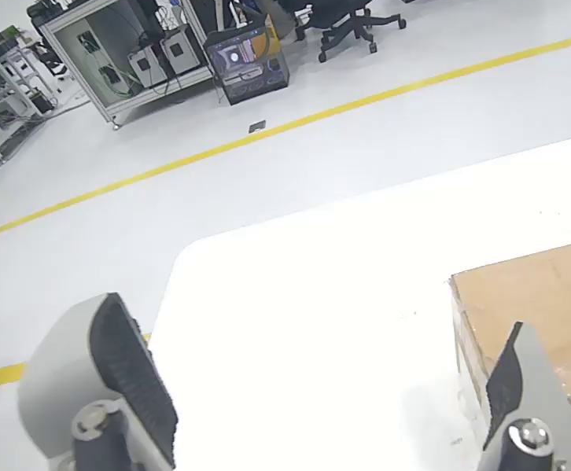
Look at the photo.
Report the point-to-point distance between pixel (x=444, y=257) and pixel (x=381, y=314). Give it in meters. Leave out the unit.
0.12
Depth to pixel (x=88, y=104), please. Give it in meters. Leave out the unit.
3.79
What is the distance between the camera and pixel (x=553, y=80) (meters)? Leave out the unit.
1.75
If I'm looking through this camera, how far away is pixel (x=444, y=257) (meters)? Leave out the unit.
0.47
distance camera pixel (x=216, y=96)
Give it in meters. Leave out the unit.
2.89
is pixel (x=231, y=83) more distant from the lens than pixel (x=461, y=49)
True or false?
True.
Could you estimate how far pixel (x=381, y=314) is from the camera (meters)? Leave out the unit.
0.45
